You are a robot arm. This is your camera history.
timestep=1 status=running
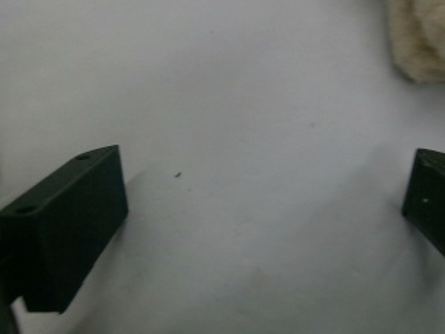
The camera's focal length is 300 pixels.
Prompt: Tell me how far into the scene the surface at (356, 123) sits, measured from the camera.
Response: 10.8 cm

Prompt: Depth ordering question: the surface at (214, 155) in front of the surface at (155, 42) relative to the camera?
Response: yep

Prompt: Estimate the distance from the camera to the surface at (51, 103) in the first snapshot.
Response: 11.8 cm

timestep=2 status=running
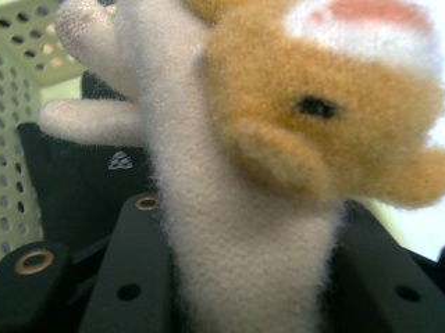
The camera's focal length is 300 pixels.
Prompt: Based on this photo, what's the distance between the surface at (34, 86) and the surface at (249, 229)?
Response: 28.3 cm

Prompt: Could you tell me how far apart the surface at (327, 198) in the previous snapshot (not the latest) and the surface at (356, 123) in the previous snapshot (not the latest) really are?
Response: 3.2 cm

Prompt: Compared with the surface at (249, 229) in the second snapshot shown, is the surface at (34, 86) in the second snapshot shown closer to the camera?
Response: nope

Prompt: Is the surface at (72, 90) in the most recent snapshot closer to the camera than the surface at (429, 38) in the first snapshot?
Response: nope

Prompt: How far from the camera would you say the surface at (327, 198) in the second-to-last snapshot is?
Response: 9.7 cm

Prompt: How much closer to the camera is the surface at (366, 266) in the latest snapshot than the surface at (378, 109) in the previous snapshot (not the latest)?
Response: 4.7 cm

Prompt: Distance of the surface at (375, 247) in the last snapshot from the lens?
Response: 6.8 cm

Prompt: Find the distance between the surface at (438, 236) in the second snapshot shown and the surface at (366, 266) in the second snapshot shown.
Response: 20.1 cm

